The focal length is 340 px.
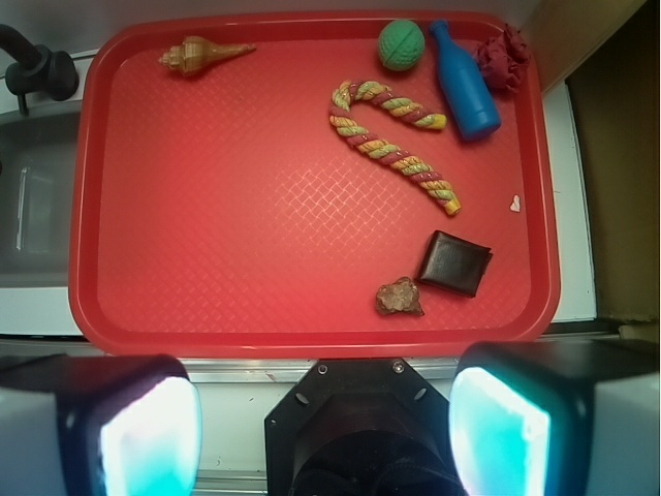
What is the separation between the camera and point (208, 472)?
0.272 meters

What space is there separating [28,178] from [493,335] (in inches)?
17.43

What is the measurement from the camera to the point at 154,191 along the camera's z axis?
291mm

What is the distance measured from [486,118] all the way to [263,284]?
0.736ft

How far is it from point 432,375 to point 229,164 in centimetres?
24.4

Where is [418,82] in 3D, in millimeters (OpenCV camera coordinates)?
(94, -153, 298)

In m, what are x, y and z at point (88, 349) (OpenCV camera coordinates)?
(-0.199, 0.085, 0.289)

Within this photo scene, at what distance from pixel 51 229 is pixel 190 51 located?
207mm

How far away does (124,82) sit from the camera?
30.2 centimetres

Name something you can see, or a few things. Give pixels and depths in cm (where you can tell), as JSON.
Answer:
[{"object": "striped rope toy", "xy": [399, 150]}, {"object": "red knitted toy", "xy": [501, 56], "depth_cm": 26.5}, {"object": "blue bottle", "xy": [465, 84], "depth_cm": 26.8}, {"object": "red tray", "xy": [93, 187]}, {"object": "dark block", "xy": [454, 264], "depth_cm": 26.2}, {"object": "shell", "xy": [195, 56], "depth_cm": 28.8}]

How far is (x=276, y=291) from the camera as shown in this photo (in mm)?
281

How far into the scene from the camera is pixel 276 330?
0.912 ft

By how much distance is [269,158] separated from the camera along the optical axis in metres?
0.293

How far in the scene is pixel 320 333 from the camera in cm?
27.6

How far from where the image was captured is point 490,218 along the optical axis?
28.4 cm
